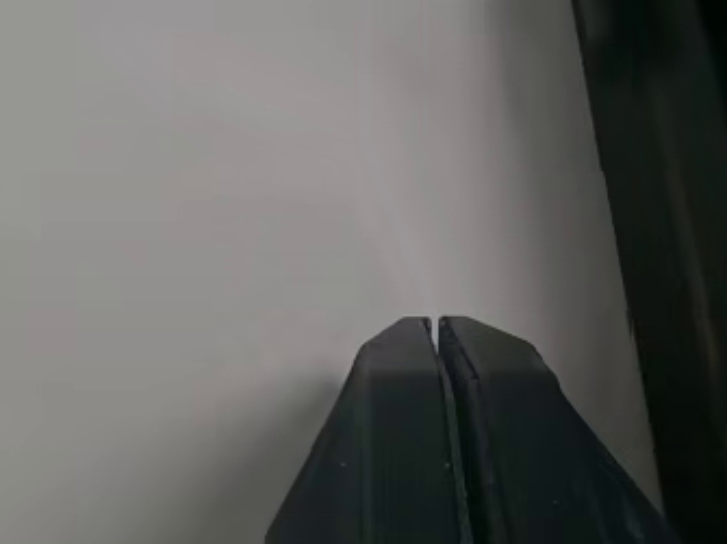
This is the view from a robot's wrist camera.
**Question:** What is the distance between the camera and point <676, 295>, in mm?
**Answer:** 107

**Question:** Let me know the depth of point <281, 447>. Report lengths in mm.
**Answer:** 98

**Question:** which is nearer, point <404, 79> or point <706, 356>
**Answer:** point <706, 356>

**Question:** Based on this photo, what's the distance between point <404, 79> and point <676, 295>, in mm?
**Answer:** 48

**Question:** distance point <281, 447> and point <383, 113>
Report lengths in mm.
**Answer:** 49

